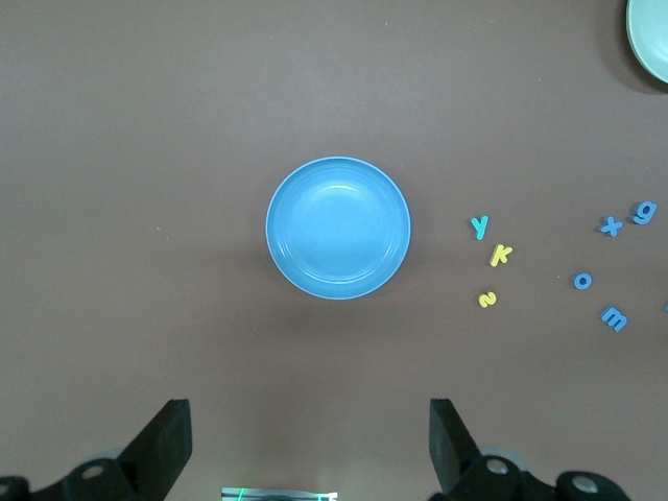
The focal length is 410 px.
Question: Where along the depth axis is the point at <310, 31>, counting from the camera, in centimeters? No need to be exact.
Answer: 52 centimeters or so.

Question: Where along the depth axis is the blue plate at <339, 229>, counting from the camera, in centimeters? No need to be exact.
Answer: 57 centimeters or so.

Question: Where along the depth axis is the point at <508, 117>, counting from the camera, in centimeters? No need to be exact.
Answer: 54 centimeters or so.

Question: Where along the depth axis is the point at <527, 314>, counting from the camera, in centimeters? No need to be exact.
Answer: 60 centimeters or so.

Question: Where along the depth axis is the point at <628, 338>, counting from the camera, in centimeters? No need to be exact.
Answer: 61 centimeters or so.

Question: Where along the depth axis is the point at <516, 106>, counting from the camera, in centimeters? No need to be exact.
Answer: 54 centimeters or so.

